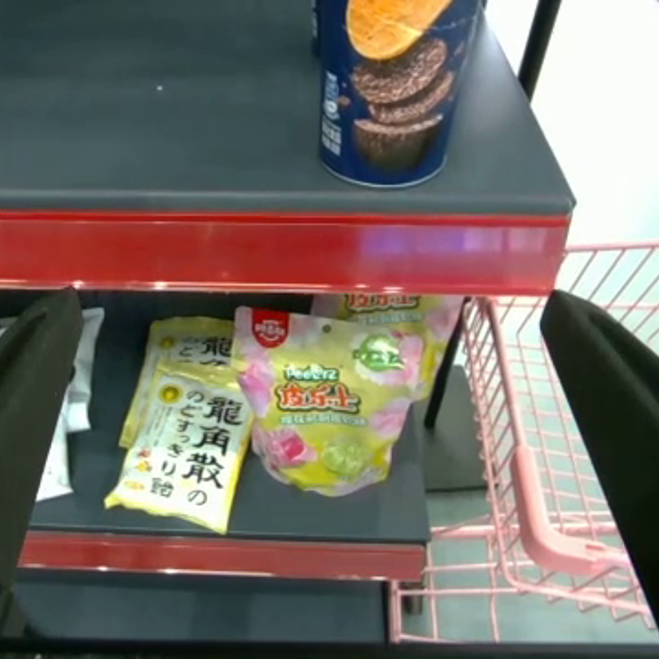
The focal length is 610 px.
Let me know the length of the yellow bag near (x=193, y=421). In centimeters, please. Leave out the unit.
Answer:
17.2
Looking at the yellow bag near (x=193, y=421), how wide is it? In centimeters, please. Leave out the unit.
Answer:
12.0
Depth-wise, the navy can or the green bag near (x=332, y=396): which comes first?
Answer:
navy can
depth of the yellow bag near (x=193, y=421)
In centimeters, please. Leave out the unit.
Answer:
66.2
